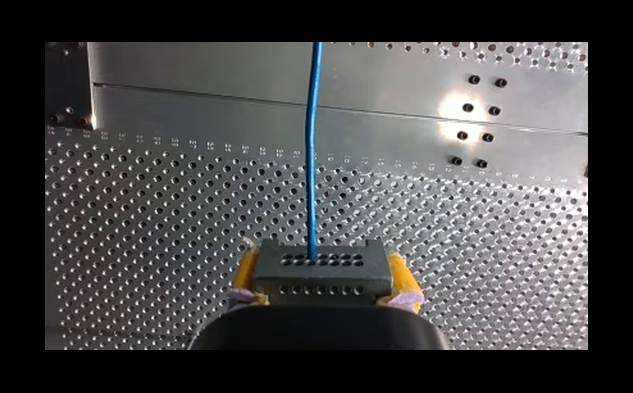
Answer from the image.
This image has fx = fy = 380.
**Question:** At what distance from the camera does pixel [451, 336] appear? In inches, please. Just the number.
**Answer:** 20.8

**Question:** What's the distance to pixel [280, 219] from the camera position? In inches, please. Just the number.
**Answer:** 18.6

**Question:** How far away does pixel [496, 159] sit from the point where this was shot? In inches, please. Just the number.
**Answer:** 17.8

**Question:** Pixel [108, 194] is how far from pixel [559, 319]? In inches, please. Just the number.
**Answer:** 23.7

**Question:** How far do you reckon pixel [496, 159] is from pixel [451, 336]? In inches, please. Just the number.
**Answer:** 9.6

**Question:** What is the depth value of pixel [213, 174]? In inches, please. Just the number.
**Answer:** 17.9

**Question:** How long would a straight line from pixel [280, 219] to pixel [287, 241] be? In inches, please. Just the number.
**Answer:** 1.2

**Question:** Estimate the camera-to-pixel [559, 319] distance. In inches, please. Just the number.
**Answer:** 20.5

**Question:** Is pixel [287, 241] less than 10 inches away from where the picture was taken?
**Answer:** no

